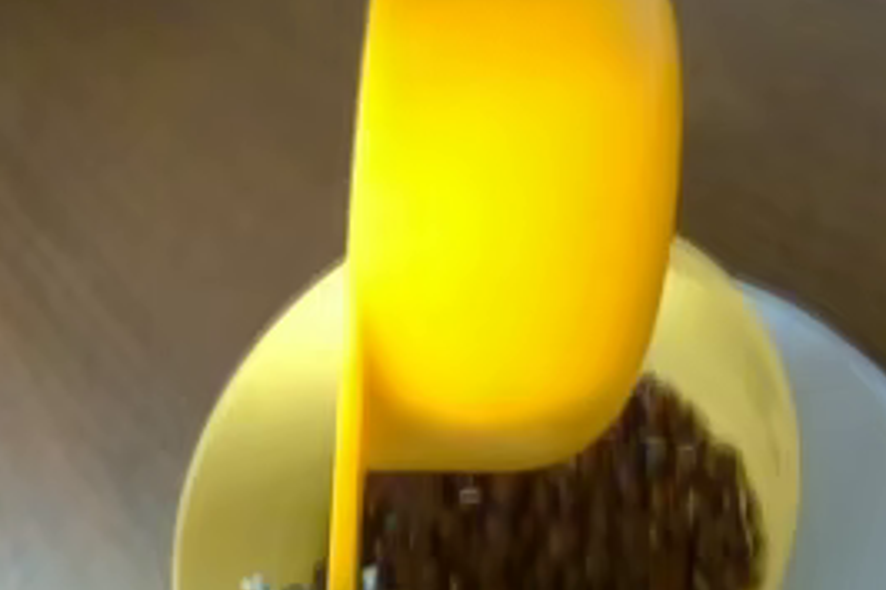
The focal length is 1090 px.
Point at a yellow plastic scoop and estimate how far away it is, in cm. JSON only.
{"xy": [514, 195], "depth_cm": 11.2}
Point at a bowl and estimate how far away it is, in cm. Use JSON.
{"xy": [254, 498], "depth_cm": 22.9}
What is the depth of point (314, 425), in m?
0.24
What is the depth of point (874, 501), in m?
0.20
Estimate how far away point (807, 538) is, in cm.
20.1
